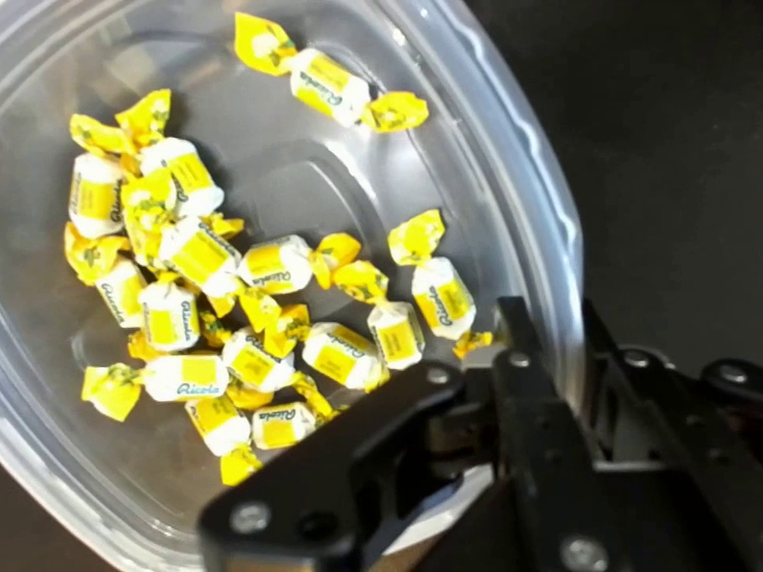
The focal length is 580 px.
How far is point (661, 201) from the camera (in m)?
0.210
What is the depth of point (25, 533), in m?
0.273
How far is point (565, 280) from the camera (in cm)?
15.6
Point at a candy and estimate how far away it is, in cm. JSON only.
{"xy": [222, 426], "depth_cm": 21.4}
